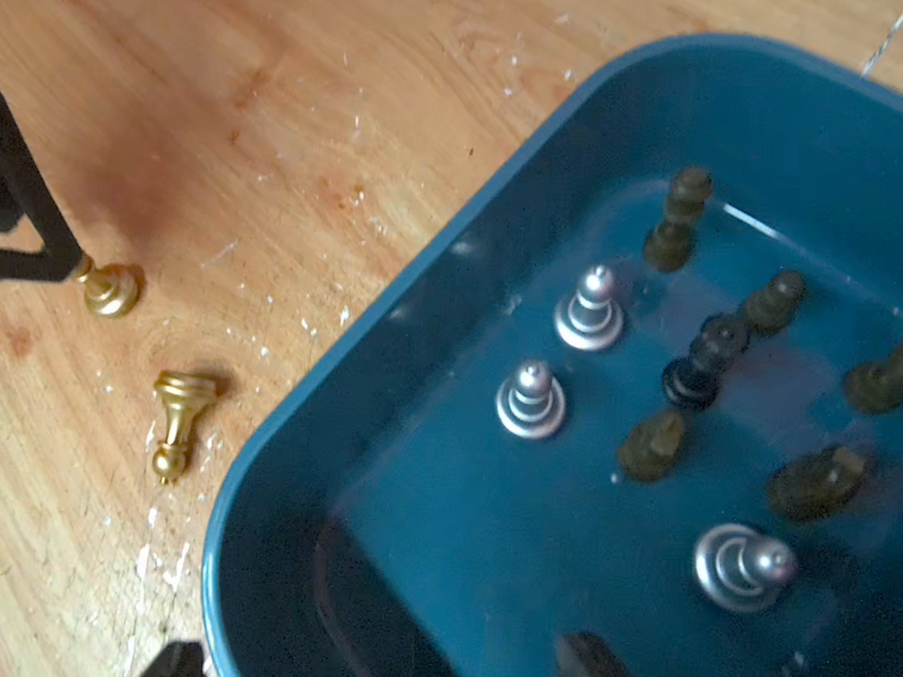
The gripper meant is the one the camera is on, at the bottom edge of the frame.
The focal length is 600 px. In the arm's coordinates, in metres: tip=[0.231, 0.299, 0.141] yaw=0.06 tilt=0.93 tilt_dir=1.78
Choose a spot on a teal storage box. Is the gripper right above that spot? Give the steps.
Teal storage box: pixel (750, 80)
Going straight down, the gripper lands at: (454, 652)
Error right in the picture ≈ 0.113 m
Error up in the picture ≈ 0.163 m
Picture right, in the arm's axes = (cos(yaw), sin(yaw)) = (cos(0.06), sin(0.06)) = (0.998, 0.060)
Picture up, in the arm's axes = (-sin(yaw), cos(yaw)) = (-0.060, 0.998)
Move = error right × picture right + error up × picture up = 0.113 × (0.998, 0.060) + 0.163 × (-0.060, 0.998) = (0.103, 0.169) m
Goal = tip + move = (0.231, 0.299) + (0.103, 0.169) = (0.334, 0.468) m
Distance to move = √(0.103² + 0.169²) = 0.198 m
Lined up (within 0.02 m)? 0.198 ≥ 0.02, so no
